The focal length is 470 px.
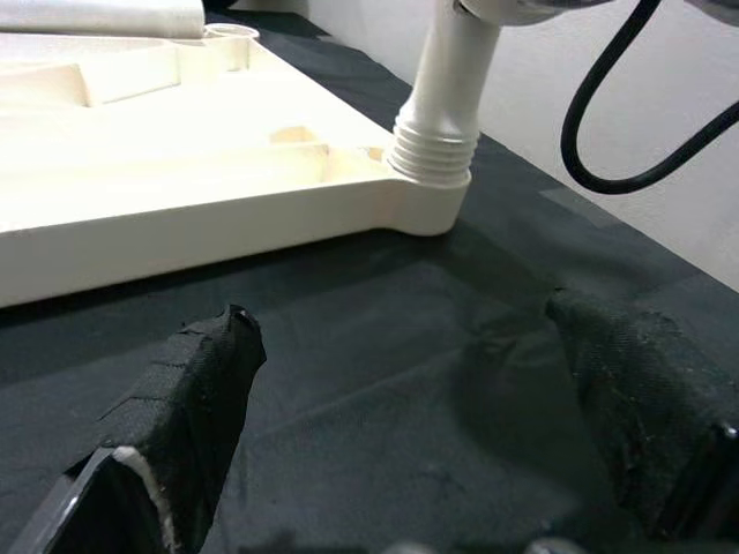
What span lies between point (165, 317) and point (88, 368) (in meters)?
0.038

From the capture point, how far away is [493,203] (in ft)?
1.246

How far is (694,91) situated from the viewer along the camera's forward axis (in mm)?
350

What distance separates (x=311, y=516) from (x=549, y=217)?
1.007 feet

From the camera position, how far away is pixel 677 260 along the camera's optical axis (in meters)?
0.359

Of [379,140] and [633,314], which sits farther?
[379,140]

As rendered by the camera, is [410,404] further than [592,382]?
Yes

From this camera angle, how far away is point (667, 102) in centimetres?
36.7

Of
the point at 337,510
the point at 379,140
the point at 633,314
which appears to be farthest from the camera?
the point at 379,140

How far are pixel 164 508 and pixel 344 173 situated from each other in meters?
0.271

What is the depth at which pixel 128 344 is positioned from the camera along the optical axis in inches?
7.73

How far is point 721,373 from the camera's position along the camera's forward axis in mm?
67

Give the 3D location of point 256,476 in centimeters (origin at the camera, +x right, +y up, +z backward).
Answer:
(-3.9, -6.7, -15.9)

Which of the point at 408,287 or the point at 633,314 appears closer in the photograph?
the point at 633,314

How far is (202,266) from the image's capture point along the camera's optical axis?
0.800 feet

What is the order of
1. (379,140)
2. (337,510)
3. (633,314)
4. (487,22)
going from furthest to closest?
(379,140), (487,22), (337,510), (633,314)

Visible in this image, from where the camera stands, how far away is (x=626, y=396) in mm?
75

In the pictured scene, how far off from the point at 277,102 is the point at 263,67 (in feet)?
0.208

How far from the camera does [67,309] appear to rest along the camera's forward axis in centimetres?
20.5

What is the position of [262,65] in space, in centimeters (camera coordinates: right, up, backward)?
(-10.7, 20.8, -45.8)

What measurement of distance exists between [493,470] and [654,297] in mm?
205

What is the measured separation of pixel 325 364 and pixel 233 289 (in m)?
0.064

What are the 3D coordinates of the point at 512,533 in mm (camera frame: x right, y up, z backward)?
(48, -87, -159)
